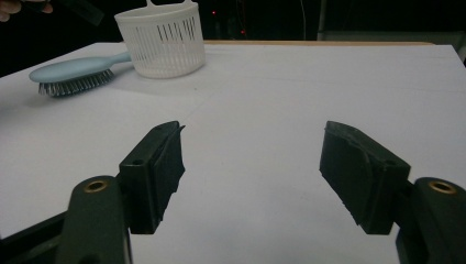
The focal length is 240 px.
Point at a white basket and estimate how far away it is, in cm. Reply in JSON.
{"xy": [161, 31], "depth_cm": 33.3}
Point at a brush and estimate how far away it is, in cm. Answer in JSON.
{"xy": [65, 78], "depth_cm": 34.4}
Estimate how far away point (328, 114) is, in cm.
24.6
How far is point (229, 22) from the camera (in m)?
1.923
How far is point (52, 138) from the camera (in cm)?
27.4
